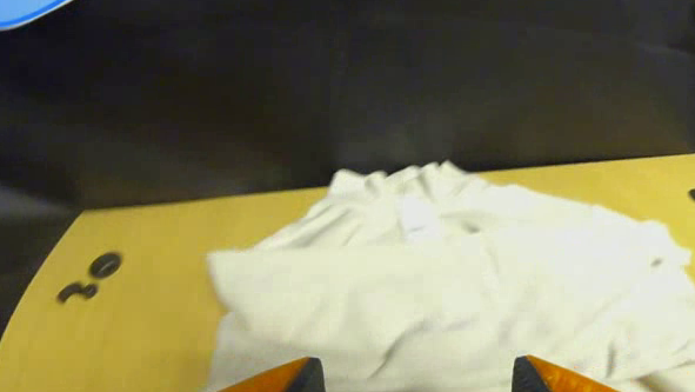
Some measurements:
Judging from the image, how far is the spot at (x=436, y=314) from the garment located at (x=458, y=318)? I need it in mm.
18 mm

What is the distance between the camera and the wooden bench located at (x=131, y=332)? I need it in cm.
31.3 cm

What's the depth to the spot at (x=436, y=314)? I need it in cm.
28.4 cm

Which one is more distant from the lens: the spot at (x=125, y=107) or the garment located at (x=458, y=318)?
the spot at (x=125, y=107)

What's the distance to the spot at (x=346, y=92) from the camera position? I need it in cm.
37.0 cm

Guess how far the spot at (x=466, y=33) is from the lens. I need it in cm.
31.2 cm

